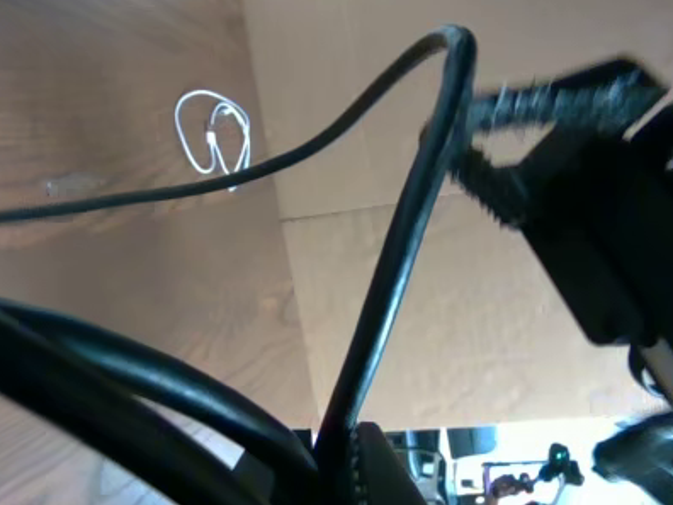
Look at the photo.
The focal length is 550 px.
The distance between the lens and the spot at pixel (x=644, y=281) is 18 cm.
From the viewpoint of this photo, the spot at pixel (x=582, y=26) is 81 cm away.
Relative to the camera, the spot at pixel (x=643, y=5) sits at a depth of 78 cm.
From the viewpoint of this photo, the spot at pixel (x=233, y=48) is 87 cm away.
